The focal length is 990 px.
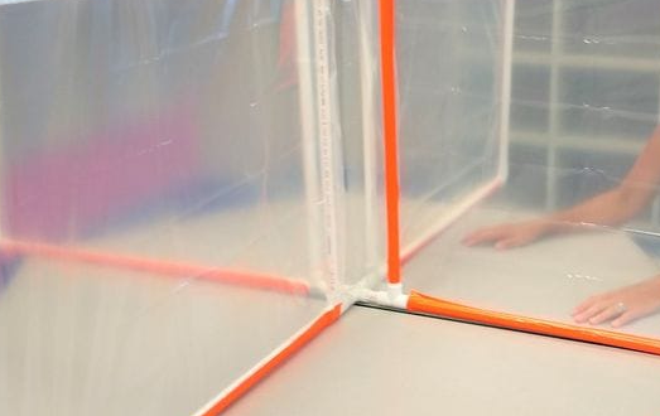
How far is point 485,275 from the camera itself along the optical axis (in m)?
1.81

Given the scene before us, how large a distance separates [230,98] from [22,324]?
484 millimetres

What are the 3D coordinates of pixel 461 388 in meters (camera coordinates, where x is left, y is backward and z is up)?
(-0.21, -1.55, -0.29)

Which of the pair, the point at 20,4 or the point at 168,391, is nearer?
the point at 20,4

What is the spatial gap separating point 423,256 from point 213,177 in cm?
56

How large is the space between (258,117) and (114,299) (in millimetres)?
405

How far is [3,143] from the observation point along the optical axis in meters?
1.08

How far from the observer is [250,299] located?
61.2 inches

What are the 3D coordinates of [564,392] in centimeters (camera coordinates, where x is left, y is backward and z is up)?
(-37, -151, -29)

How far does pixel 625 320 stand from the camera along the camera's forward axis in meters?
1.64

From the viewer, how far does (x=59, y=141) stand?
1.17m

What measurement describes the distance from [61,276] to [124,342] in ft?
0.52

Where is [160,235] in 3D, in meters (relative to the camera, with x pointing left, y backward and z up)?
(0.22, -1.35, -0.04)

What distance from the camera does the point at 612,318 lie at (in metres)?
1.65

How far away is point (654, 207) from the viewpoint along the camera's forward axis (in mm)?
1605

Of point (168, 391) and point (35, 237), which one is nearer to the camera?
point (35, 237)

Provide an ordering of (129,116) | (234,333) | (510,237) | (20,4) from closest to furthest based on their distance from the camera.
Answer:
(20,4) → (129,116) → (234,333) → (510,237)

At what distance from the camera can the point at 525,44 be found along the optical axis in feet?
5.49

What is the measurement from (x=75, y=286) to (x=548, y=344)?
2.74 feet

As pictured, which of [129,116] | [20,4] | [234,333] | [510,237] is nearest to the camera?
[20,4]

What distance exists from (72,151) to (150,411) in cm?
38

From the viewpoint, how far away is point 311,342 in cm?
172
